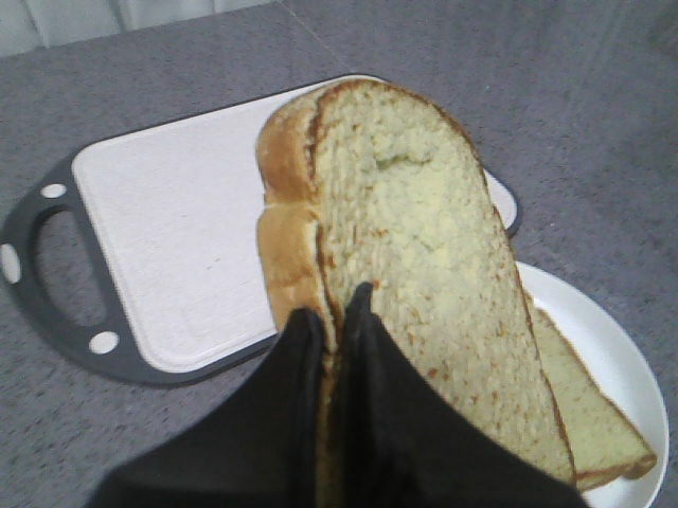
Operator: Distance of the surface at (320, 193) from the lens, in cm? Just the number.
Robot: 12.5
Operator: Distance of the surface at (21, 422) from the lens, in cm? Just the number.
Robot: 29.1
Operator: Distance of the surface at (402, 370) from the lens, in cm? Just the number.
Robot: 9.3
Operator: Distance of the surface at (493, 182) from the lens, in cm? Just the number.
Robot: 42.9
